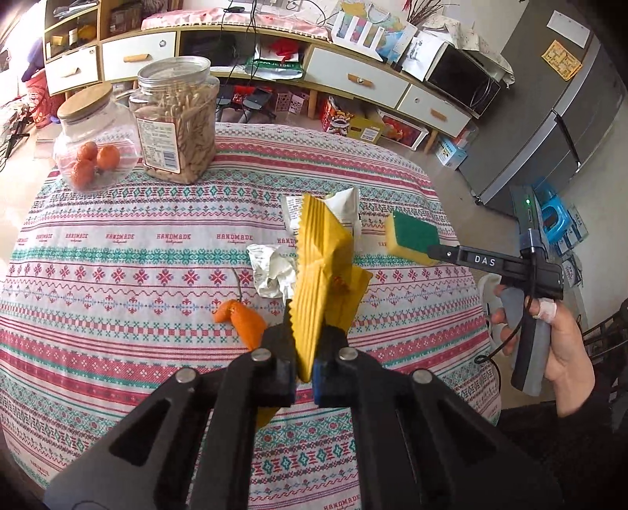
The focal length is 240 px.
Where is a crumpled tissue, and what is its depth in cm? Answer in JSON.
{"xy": [272, 270], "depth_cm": 20.9}
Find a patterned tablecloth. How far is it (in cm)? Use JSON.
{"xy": [117, 251], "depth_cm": 21.1}
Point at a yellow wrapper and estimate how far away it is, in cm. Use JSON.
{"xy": [322, 274], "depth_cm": 8.7}
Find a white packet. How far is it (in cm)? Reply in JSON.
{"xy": [341, 207], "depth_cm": 27.6}
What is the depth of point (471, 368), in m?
0.26
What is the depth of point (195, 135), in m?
0.25
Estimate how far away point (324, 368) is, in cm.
7.2
